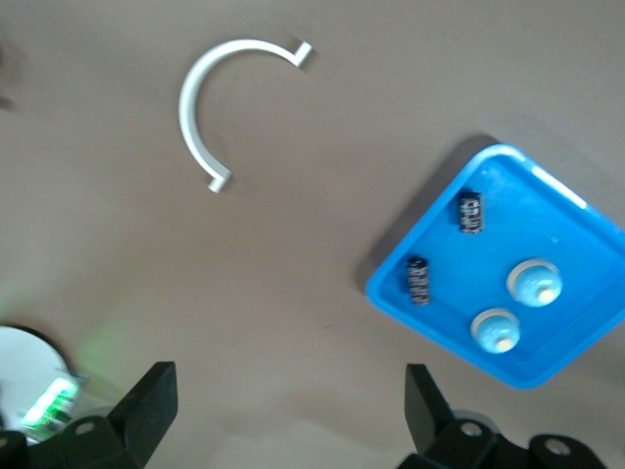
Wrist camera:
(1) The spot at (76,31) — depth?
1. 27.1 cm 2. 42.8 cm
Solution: 2.
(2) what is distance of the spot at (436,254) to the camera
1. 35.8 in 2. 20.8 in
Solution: 2.
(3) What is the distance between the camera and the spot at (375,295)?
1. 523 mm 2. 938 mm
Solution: 1.
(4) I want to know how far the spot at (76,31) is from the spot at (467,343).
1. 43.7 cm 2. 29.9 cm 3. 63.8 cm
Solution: 3.
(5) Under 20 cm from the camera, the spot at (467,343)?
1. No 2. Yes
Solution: 1.
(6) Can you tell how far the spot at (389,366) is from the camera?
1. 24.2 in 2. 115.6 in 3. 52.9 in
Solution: 1.
